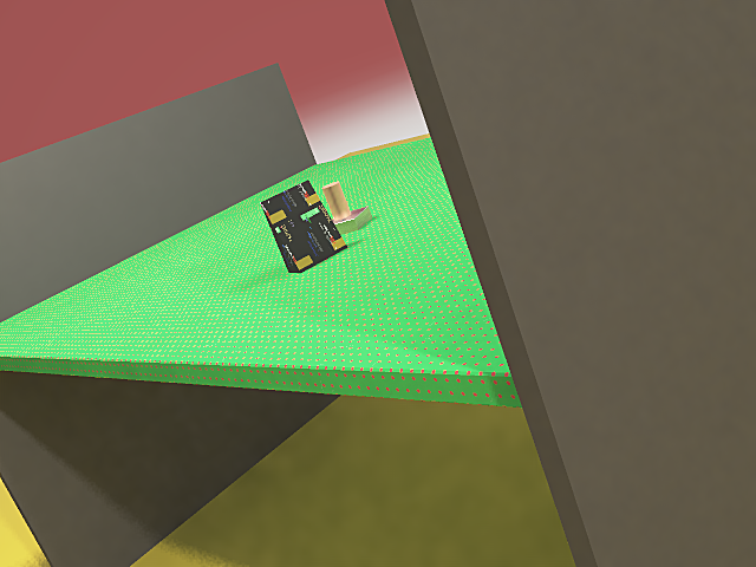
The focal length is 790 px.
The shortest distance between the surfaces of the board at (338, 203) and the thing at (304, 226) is 0.069 metres.
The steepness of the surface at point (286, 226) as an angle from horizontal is 72 deg.
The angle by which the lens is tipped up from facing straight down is 74 deg.
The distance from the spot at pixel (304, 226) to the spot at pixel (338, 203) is 0.138 metres.
